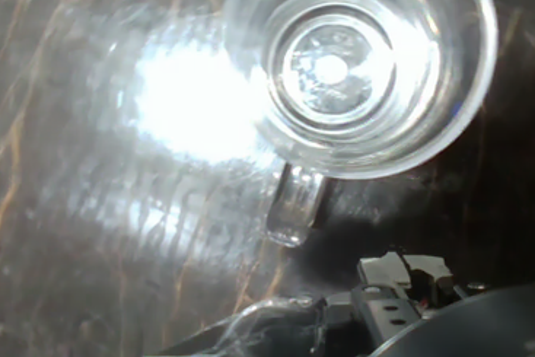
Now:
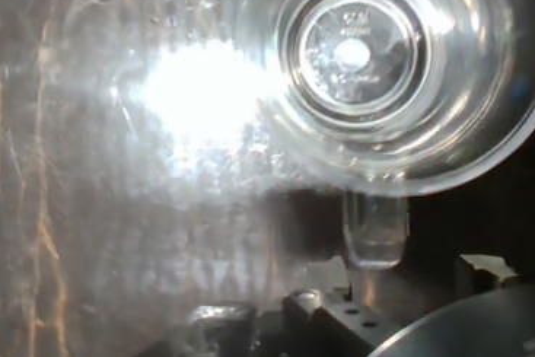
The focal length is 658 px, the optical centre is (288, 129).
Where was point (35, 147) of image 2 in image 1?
[33, 59]
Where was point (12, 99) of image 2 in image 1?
[29, 11]
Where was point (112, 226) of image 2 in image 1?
[76, 148]
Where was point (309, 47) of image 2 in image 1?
[297, 50]
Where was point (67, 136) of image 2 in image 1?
[65, 57]
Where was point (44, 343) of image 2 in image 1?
out of view
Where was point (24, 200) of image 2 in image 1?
[8, 100]
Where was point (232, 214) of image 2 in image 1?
[183, 172]
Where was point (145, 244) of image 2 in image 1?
[99, 172]
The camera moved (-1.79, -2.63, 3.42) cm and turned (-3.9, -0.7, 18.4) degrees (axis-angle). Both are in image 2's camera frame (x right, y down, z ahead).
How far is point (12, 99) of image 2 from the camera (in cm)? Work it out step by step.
Match in image 1: (29, 11)
Lens distortion: small
Without the rotation = (29, 11) rotated by (3.9, 0.7, -18.4) degrees = (4, 53)
Parallax in y = 53 - 99 = -46 px
Pixels from centre = 53 - 129 = -76 px
Depth = (focal length × move down - pixels from centre × move ahead) / parallax = (658 × (-2.63) - (-76) × 3.42) / (-46) = (-1730.54 - (-259.92)) / (-46) = -1470.62 / (-46) = 32.0 cm
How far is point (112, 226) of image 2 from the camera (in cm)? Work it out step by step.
Match in image 1: (76, 148)
Lens distortion: small
Without the rotation = (76, 148) rotated by (3.9, 0.7, -18.4) degrees = (95, 168)
Parallax in y = 168 - 226 = -58 px
Pixels from centre = 168 - 129 = 39 px
Depth = (focal length × move down - pixels from centre × move ahead) / parallax = (658 × (-2.63) - 39 × 3.42) / (-58) = (-1730.54 - 133.38) / (-58) = -1863.92 / (-58) = 32.1 cm
